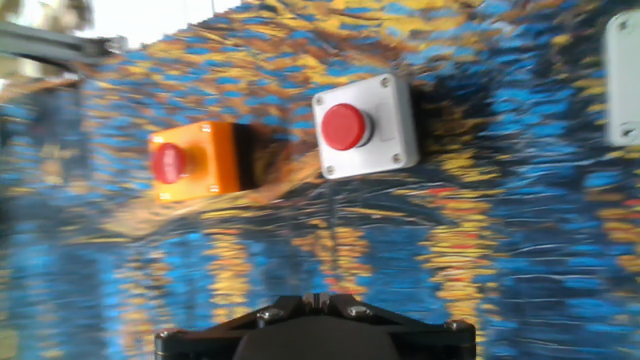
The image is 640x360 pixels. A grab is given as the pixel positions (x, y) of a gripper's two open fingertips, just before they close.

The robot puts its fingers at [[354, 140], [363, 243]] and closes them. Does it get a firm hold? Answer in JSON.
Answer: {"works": false, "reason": "blocked"}

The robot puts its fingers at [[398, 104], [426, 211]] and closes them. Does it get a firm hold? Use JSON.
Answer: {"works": false, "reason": "finger_hits_object"}

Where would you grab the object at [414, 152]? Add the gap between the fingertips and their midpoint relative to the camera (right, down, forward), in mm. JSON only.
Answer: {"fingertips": [[358, 76], [371, 183]], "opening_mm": 88, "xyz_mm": [34, -37, 368]}

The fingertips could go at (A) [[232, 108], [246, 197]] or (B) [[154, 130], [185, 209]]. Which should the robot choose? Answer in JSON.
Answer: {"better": "B", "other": "misses"}

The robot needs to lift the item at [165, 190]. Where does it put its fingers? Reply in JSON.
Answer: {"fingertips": [[183, 118], [194, 208]]}

